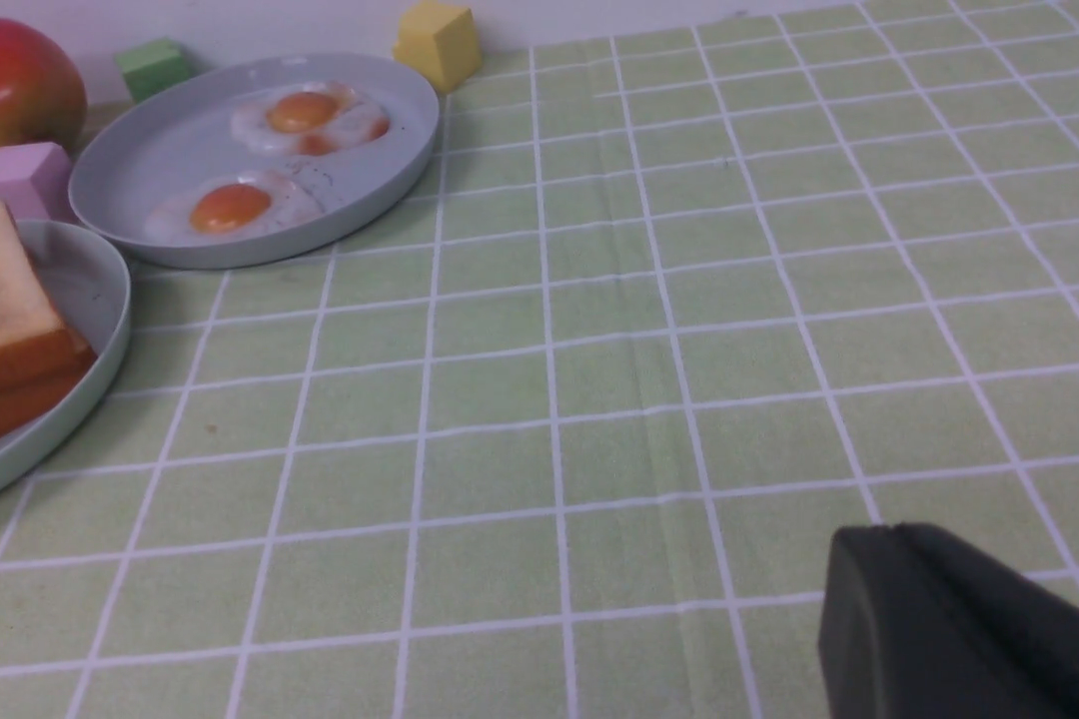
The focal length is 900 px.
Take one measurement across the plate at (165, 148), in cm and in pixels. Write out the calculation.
Physical size ≈ 18.1 cm
Opposite edges: (71, 203), (438, 123)
Size in the image = √((438 - 71)² + (203 - 123)²) = 376 px
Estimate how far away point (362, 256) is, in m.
0.409
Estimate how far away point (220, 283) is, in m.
0.408
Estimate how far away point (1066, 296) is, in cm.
32.6
